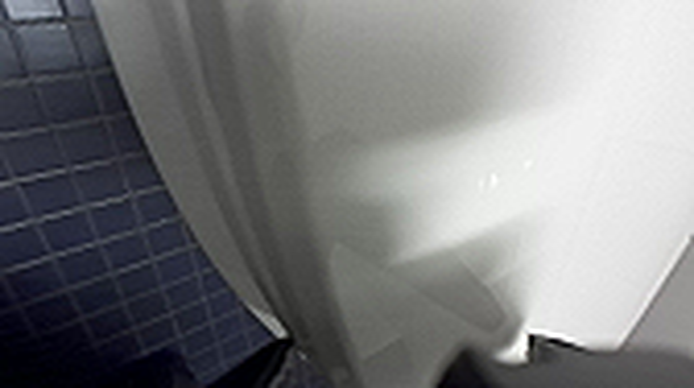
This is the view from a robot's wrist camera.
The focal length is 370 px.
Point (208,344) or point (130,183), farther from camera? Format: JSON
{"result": "point (208,344)"}
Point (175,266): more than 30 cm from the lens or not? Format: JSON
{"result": true}
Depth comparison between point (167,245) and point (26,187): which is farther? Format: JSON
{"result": "point (167,245)"}
